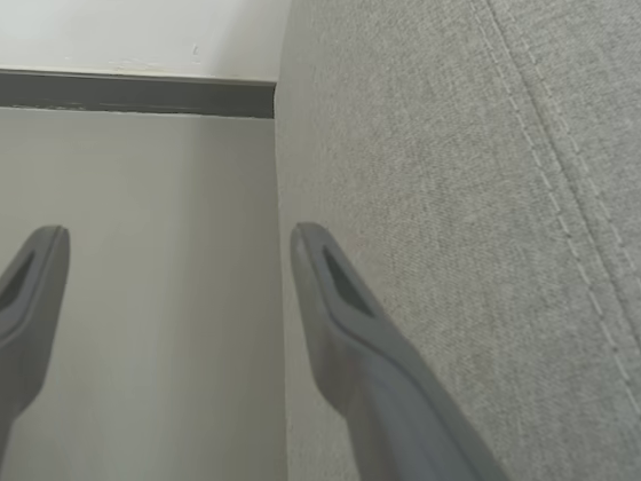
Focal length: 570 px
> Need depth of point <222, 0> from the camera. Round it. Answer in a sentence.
Along the camera's viewing axis, point <222, 0> is 50 centimetres out.
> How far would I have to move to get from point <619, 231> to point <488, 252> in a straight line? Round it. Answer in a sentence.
Between point <619, 231> and point <488, 252>, the distance is 3 centimetres.
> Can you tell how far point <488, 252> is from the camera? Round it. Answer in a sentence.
The z-distance from the camera to point <488, 252> is 15 centimetres.
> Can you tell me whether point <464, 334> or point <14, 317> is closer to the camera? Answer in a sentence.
Out of point <464, 334> and point <14, 317>, closest to the camera is point <14, 317>.
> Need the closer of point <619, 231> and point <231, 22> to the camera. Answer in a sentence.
Between point <619, 231> and point <231, 22>, the one that comes first in depth is point <619, 231>.
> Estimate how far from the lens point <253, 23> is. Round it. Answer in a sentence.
The range from the camera to point <253, 23> is 52 centimetres.
